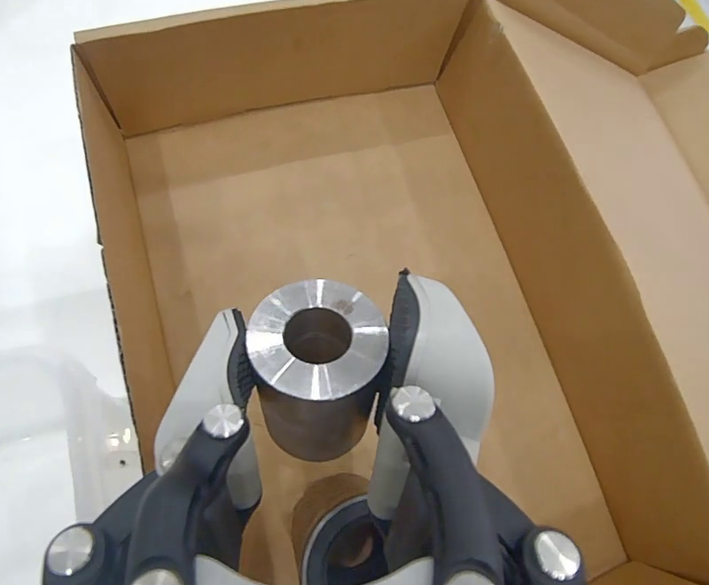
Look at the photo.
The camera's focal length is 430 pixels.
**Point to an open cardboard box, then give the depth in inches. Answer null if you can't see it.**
(x=275, y=64), 9.2 inches

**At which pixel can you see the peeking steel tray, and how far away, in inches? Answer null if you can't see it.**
null

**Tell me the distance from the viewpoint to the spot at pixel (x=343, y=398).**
Approx. 4.1 inches

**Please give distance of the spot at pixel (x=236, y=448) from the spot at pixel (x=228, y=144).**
Approx. 8.3 inches

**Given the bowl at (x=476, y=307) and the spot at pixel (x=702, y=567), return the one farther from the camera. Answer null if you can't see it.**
null

